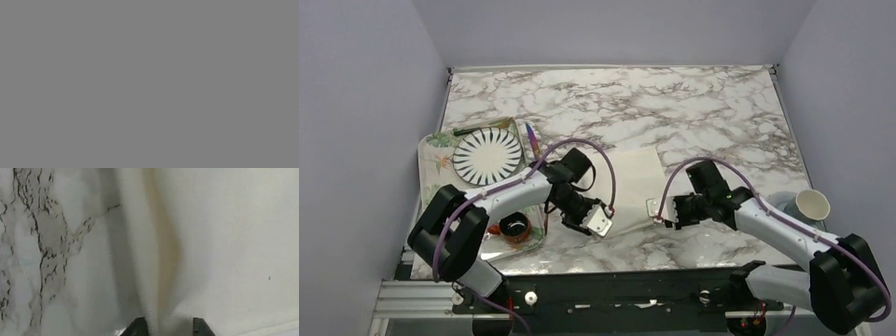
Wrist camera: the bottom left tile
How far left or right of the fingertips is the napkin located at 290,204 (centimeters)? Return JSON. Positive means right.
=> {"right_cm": 6.3}
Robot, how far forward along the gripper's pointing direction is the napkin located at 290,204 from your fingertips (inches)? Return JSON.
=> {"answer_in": 2.4}
